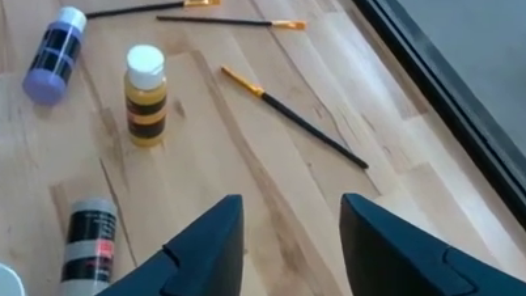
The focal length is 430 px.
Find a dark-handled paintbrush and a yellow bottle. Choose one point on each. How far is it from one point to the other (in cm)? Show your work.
Dark-handled paintbrush: pixel (281, 24), depth ≈ 50.5 cm
Yellow bottle: pixel (145, 81), depth ≈ 31.5 cm
Difference in the image plane ≈ 14.5 cm
Depth difference = 50.5 − 31.5 = 19.0 cm
Total distance = √(difference in the image plane² + depth difference²) = √(14.5² + 19.0²) = 23.9 cm
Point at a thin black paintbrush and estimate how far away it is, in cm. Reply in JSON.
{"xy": [255, 89], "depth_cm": 43.9}
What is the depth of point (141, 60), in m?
0.310
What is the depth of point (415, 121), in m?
0.471
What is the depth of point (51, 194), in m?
0.343
